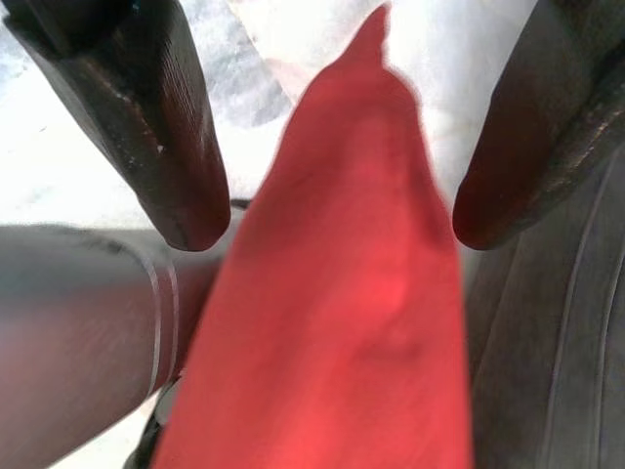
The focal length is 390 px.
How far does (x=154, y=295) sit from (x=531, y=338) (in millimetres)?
412

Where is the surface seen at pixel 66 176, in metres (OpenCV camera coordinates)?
(-0.421, -0.106, 0.649)

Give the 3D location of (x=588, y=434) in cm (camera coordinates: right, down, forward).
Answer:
(25.1, 18.0, 35.0)

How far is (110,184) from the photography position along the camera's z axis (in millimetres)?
654

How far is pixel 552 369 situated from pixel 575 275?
0.326 ft

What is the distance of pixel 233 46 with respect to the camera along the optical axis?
2.167 ft

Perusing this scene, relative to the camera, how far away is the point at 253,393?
0.07m

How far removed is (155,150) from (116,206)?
26.58 inches

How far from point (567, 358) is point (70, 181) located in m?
0.75

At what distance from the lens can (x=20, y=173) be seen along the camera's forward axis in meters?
0.65

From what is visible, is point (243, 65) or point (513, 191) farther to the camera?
point (243, 65)

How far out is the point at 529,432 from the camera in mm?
392

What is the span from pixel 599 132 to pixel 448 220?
46mm

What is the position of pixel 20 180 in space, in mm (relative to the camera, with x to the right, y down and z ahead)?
(-498, -99, 647)

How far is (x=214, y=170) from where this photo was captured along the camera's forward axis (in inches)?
3.25

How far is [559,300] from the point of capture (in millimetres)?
400

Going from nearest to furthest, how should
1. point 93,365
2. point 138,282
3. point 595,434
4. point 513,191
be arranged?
point 513,191
point 93,365
point 138,282
point 595,434

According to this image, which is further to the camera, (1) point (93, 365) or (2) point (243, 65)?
(2) point (243, 65)

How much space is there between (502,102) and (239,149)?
24.79 inches

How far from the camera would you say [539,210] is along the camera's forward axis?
7.6cm

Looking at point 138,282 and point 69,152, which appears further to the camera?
point 69,152

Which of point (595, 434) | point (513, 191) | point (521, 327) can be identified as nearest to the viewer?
point (513, 191)

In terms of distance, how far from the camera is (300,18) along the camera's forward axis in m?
0.66
